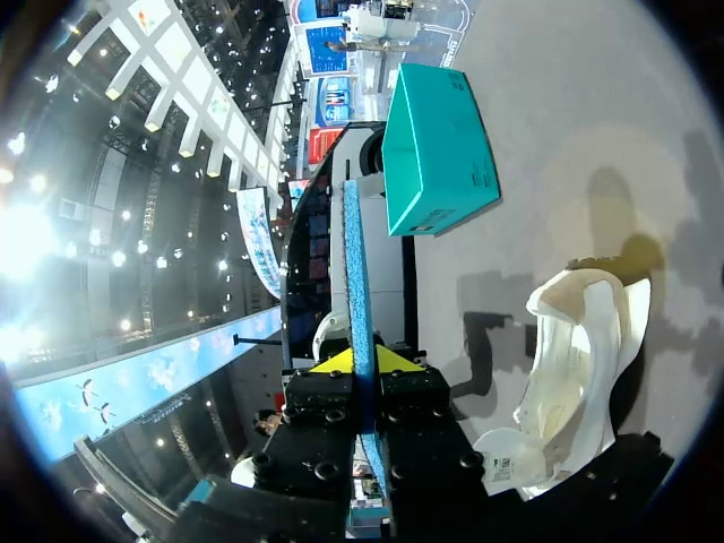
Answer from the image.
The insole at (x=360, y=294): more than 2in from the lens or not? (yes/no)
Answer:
yes
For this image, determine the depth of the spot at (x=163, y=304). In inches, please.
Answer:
150.9
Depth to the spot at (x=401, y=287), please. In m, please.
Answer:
2.666
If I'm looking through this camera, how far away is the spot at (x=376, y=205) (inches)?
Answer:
105.8
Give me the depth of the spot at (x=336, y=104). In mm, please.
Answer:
5991
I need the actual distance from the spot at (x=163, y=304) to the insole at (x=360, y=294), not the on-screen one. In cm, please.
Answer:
593.9
